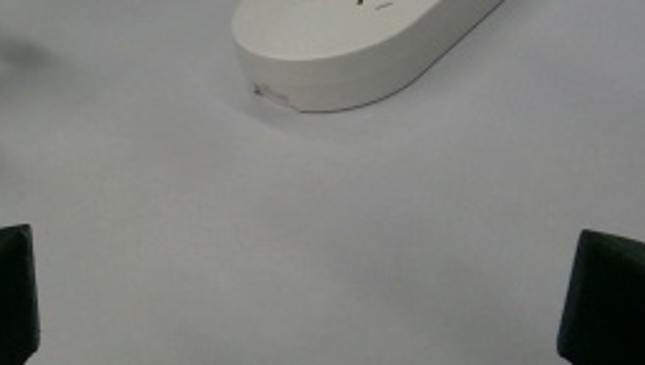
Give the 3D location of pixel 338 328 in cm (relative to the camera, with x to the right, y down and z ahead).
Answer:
(0.5, 4.8, 18.0)

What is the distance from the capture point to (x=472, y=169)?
0.713 ft

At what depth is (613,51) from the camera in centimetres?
24.8

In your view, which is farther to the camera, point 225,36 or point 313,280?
point 225,36

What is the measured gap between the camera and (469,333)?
17.2 centimetres

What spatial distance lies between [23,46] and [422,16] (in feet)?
0.989

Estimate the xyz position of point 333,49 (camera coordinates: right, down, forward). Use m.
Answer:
(0.004, -0.056, 0.236)

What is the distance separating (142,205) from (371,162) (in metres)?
0.102

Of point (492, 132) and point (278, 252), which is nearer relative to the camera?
point (278, 252)

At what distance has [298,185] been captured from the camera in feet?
0.751

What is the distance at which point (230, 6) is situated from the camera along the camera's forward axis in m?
0.351

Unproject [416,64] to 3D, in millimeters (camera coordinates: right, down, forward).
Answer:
(41, -52, 252)

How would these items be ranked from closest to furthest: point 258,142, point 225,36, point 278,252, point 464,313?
point 464,313 < point 278,252 < point 258,142 < point 225,36

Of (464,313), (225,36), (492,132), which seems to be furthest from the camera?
(225,36)

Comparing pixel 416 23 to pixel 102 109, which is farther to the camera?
pixel 102 109

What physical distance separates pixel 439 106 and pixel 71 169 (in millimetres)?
181

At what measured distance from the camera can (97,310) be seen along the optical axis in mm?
202

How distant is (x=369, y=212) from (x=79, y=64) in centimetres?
24.0

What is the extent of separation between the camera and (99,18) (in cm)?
38.7

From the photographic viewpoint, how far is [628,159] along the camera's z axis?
207mm

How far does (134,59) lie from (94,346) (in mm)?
200

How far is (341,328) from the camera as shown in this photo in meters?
0.180

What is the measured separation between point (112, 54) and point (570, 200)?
278 millimetres
